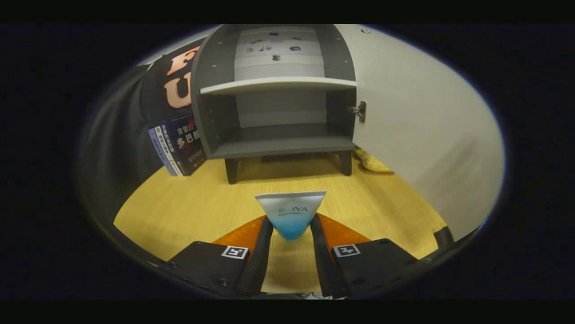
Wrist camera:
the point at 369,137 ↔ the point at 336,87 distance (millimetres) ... 258
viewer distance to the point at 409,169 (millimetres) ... 233
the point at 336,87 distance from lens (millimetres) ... 448
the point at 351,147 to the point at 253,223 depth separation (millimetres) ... 331
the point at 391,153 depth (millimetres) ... 285
